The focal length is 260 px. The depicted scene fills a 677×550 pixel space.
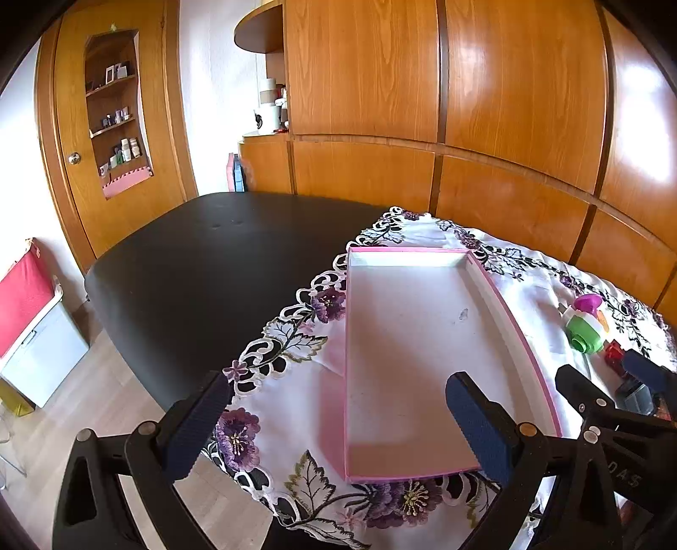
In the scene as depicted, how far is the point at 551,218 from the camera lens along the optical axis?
42.6cm

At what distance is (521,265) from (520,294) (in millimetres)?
101

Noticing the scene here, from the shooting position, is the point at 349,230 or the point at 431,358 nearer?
the point at 431,358

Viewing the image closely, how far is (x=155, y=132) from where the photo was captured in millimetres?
1232

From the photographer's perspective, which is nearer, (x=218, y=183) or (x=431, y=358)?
(x=431, y=358)

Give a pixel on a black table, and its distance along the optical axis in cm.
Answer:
(211, 263), 42.2 cm

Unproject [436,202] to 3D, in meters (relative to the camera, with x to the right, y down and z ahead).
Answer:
(0.224, -0.171, 0.555)

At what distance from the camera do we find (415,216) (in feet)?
1.733

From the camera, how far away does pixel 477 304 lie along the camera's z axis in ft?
0.996

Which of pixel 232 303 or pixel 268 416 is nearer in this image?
pixel 268 416

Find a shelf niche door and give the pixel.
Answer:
(118, 127)

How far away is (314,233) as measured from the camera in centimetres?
49.3

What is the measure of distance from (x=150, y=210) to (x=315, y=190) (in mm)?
1444

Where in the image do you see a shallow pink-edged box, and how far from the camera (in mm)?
(423,339), 265 mm

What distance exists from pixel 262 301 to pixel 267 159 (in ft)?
1.822

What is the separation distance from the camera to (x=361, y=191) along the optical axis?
62.9cm

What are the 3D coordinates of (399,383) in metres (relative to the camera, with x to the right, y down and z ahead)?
(0.057, 0.099, 0.222)

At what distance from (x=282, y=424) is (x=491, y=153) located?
1.913 ft

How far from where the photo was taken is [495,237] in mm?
477

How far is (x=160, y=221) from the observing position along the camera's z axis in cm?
63.6
